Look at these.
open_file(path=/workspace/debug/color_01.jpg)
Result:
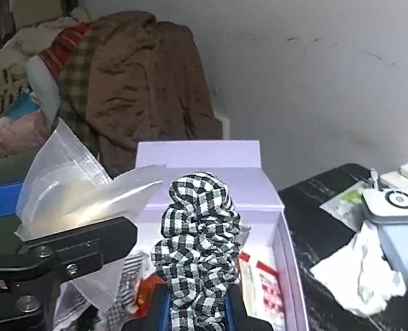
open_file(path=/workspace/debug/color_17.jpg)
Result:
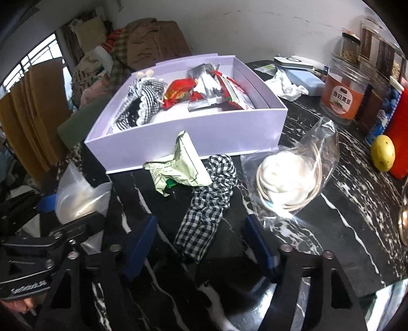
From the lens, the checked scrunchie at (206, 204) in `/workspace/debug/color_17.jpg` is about 12.4 cm away.
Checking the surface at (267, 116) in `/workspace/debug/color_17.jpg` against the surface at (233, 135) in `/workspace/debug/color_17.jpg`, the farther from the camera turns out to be the surface at (233, 135) in `/workspace/debug/color_17.jpg`.
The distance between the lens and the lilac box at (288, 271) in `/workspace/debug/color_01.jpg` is 27.3 cm.
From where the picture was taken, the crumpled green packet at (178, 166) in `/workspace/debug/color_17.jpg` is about 14.3 cm away.
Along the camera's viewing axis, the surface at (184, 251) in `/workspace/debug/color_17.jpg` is 10.6 cm out.
